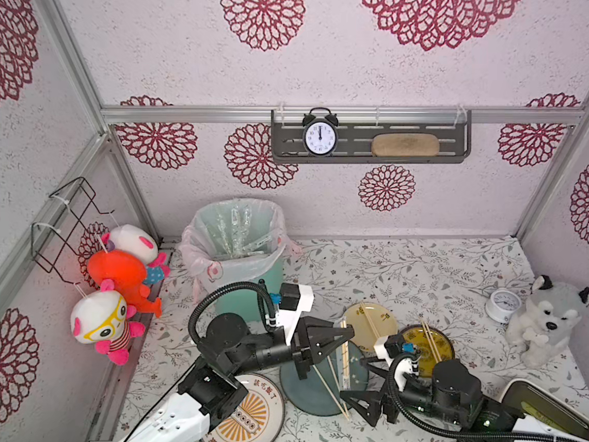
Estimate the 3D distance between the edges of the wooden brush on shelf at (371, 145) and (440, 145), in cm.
16.7
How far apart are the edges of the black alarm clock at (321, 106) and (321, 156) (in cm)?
12.2
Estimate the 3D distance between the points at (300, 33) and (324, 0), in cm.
7.9
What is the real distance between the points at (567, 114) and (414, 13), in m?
0.468
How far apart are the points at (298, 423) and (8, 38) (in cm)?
93.4
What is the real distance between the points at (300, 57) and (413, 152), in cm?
33.5
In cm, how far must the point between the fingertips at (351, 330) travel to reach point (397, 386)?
12.9
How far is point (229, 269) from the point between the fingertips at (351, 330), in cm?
33.7
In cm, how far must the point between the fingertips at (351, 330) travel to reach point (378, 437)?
35.7
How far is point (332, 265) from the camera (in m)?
1.178
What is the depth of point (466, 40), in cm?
83.7
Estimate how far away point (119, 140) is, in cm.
100.9
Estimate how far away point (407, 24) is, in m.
0.811
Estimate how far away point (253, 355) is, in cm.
58.7
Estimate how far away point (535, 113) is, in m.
0.952
